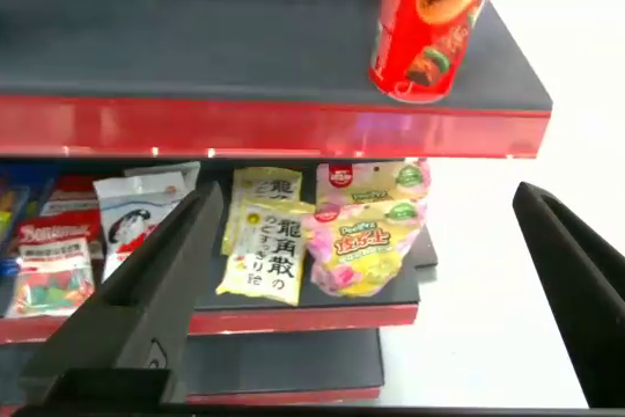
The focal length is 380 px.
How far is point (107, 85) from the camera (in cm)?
25.9
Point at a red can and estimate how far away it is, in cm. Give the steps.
Location: (424, 46)
Edge pixels: (376, 40), (463, 54)
Apparent span = √((463 - 376)² + (54 - 40)²) = 88 px
Physical span ≈ 6.0 cm
Depth = focal length × physical span / apparent span = 380 × 6.0 / 88 = 25.9 cm
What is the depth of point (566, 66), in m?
2.036
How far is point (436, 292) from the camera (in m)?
1.266
